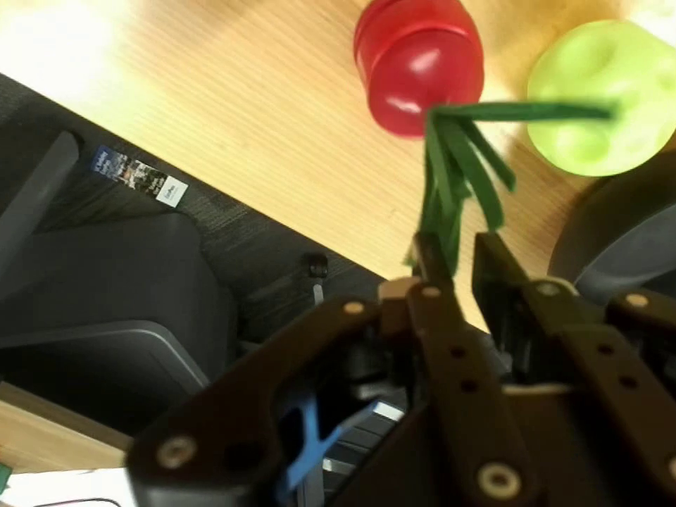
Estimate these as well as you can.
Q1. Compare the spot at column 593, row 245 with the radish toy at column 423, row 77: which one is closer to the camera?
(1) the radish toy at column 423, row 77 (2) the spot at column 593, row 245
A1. (1)

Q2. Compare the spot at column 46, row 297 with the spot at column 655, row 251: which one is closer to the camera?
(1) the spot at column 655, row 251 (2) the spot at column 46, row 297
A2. (1)

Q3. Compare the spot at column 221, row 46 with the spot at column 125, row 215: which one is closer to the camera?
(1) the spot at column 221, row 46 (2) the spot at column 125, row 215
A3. (1)

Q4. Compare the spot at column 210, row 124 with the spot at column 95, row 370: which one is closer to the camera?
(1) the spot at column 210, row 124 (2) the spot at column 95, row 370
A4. (1)

